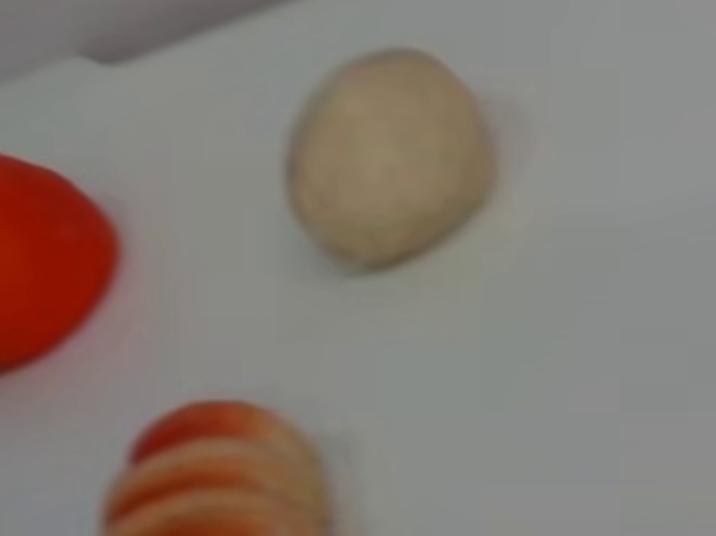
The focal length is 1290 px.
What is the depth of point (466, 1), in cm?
44.0
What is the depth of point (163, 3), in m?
0.578
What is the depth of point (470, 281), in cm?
34.3
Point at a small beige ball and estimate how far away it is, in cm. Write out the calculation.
Pixel: (391, 155)
Edge pixels: (301, 221), (470, 94)
Apparent size = sqrt((470 - 301)^2 + (221 - 94)^2) = 211 px
Actual size: about 5.8 cm
Depth = focal length * actual size / apparent size = 1290 * 5.8 / 211 = 35.5 cm
